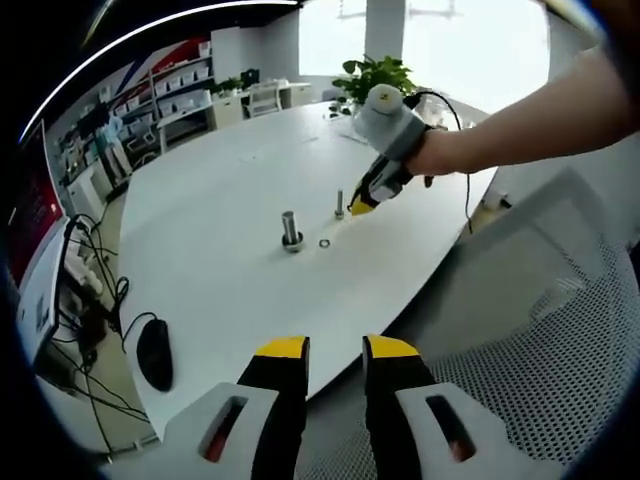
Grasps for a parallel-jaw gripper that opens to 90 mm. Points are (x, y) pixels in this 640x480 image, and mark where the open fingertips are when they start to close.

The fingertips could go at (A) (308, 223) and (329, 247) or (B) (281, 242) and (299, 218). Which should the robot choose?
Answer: B

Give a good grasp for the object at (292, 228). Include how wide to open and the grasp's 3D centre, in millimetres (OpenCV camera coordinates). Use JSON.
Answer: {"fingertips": [[280, 234], [301, 227]], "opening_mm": 36, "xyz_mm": [-62, -17, 331]}

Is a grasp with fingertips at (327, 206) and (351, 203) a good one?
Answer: Yes

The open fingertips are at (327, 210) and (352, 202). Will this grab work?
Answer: Yes

